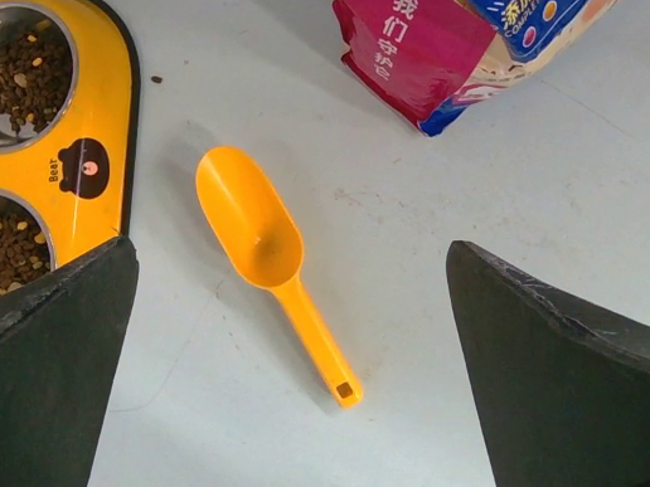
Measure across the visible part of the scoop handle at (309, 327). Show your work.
True size ≈ 11.1 cm
Endpoints: (285, 284), (354, 404)
Apparent size = √((354 - 285)² + (404 - 284)²) = 138 px
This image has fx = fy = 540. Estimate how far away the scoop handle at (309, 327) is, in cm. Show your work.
Distance = focal length × true size / apparent size = 540 × 11.1 / 138 = 43.4 cm
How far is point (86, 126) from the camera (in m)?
0.466
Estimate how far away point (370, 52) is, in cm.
39.5
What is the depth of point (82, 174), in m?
0.461
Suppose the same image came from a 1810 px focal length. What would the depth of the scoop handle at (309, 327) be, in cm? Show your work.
Distance = focal length × true size / apparent size = 1810 × 11.1 / 138 = 145.6 cm
